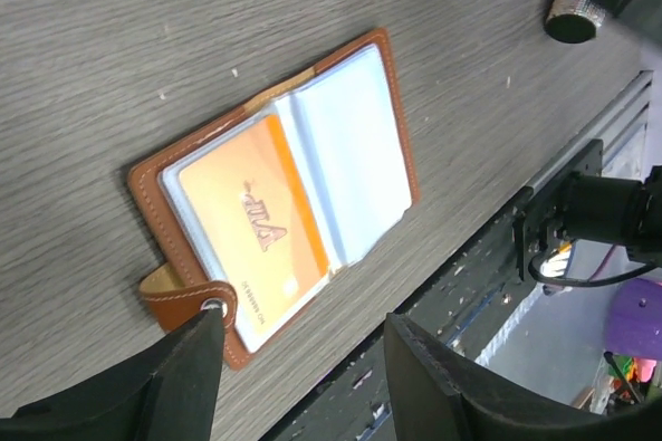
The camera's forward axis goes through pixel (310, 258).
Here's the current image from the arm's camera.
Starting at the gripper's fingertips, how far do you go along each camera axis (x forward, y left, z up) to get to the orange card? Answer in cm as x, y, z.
(4.9, 2.5, 4.9)
